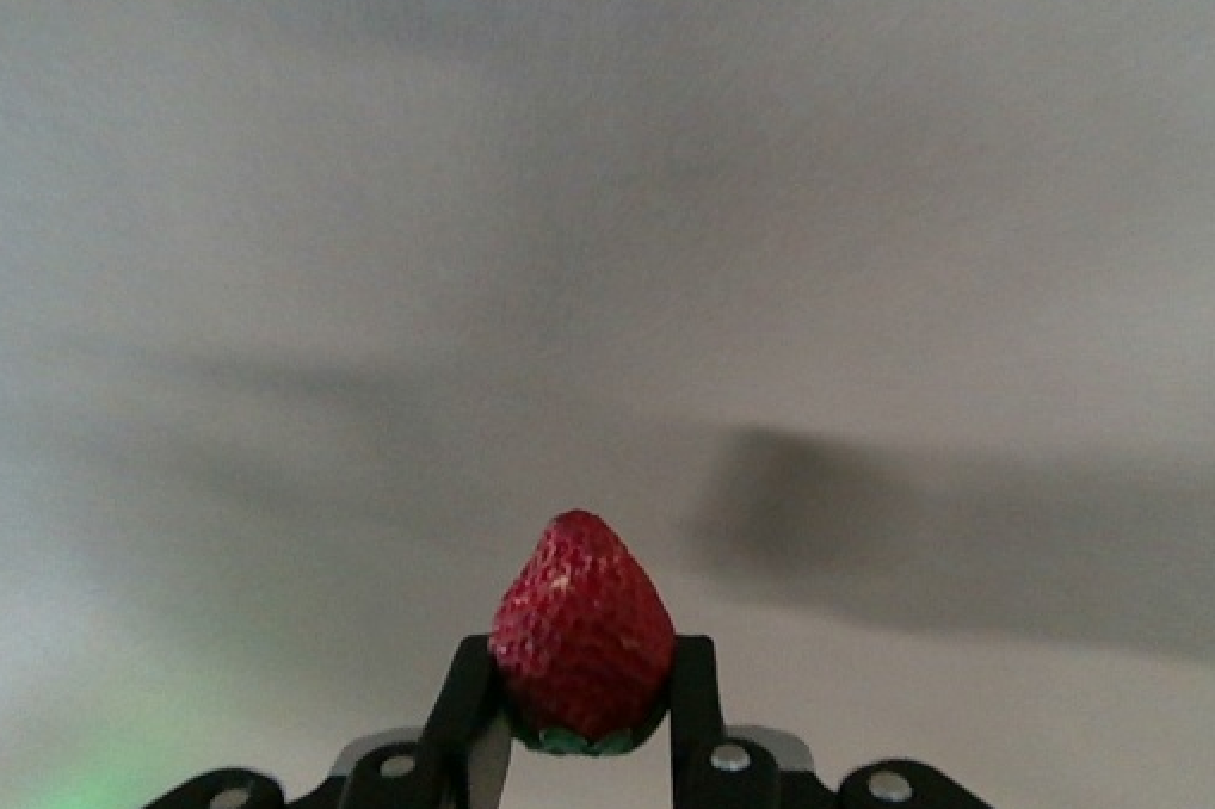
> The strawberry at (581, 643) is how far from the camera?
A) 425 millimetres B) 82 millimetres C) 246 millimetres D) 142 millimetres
D) 142 millimetres
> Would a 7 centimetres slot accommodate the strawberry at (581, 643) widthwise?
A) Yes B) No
A) Yes
